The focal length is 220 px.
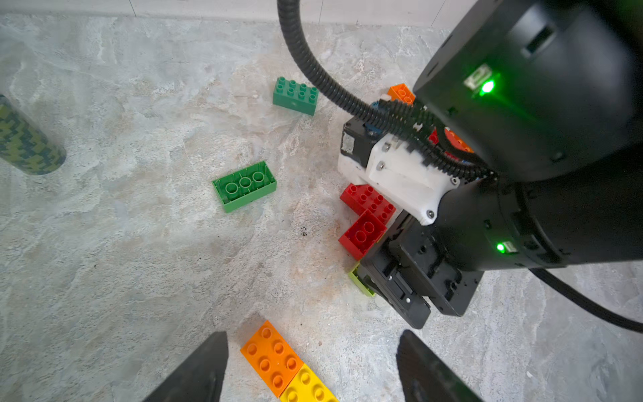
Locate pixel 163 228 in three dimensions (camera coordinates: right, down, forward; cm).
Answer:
(-15.3, 1.7, 23.0)

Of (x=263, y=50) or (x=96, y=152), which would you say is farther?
(x=263, y=50)

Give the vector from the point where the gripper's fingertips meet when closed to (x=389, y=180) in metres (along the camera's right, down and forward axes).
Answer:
(0.052, -0.069, 0.056)

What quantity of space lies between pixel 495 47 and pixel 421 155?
6.3 cm

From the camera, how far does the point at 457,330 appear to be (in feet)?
0.817

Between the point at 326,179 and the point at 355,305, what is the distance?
0.147 metres

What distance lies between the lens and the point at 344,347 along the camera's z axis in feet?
0.727

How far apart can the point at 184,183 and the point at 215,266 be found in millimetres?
98

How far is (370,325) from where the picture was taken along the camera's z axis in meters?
0.235

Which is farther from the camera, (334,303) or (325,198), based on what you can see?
(325,198)

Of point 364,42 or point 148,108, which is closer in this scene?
point 148,108

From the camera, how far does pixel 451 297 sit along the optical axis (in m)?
0.149

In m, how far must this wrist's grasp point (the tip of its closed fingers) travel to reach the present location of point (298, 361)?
0.123

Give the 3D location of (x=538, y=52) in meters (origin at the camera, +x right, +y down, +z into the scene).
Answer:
(0.079, -0.052, 0.079)

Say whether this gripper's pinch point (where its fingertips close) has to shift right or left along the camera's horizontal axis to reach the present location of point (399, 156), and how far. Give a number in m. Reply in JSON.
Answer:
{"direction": "right", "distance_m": 0.056}

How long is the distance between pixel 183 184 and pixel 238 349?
0.173 meters

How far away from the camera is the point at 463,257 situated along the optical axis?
14.9 cm

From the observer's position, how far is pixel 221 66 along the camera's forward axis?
33.8 cm

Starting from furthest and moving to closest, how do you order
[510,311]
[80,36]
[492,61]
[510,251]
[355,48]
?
[355,48], [80,36], [510,311], [510,251], [492,61]

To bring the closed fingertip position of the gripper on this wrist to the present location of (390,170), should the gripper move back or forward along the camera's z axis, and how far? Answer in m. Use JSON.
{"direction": "forward", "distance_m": 0.055}

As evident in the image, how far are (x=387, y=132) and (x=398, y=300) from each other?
0.109 m

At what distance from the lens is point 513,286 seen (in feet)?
0.942

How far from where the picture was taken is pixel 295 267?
24.2cm

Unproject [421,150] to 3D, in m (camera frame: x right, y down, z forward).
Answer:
(0.066, -0.034, 0.136)

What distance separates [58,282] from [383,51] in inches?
22.20

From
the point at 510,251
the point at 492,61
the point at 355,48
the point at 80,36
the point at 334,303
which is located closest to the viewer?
the point at 492,61

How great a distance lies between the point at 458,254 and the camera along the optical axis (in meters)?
0.150
